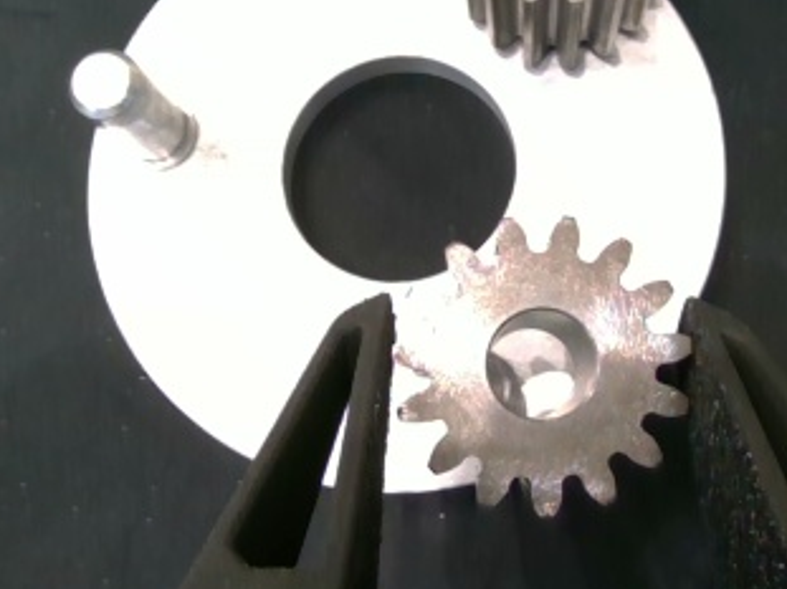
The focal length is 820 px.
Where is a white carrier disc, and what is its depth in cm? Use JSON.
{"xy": [185, 276], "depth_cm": 17.7}
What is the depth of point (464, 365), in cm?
11.4
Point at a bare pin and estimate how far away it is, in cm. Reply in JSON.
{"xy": [132, 104], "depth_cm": 15.8}
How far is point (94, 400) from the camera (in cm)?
18.1
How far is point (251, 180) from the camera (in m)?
0.180
